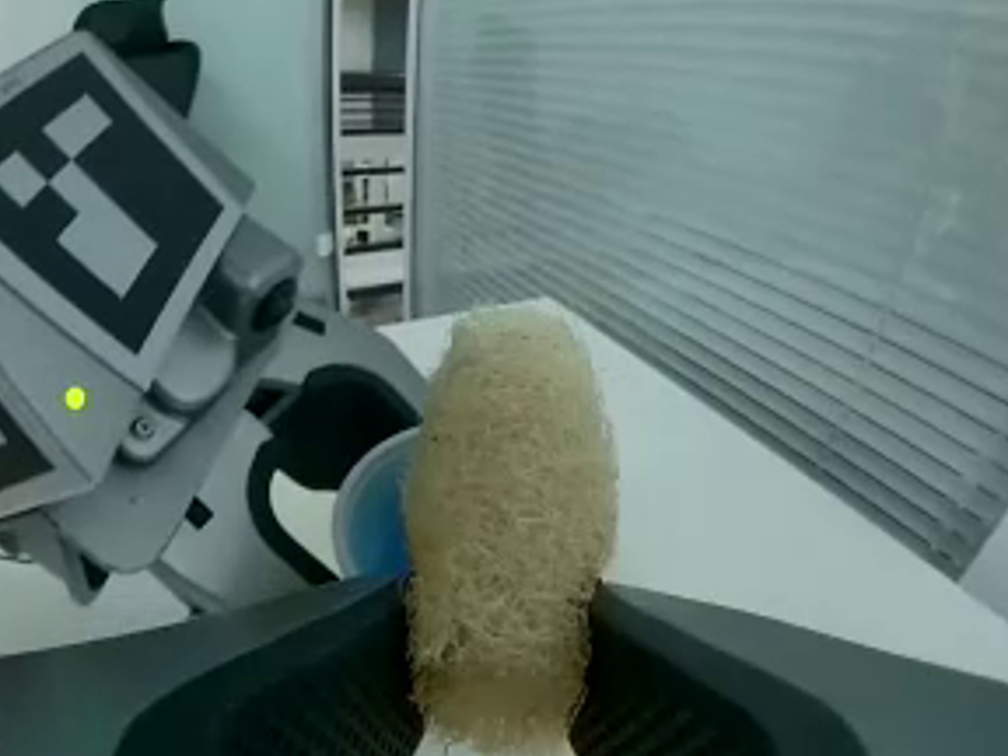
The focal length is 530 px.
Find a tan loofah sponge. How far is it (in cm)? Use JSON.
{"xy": [512, 516], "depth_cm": 9.2}
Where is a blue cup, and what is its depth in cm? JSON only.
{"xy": [376, 502], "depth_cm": 15.9}
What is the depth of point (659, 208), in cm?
52.4
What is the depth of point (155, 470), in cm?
10.4
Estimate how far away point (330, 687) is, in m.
0.068
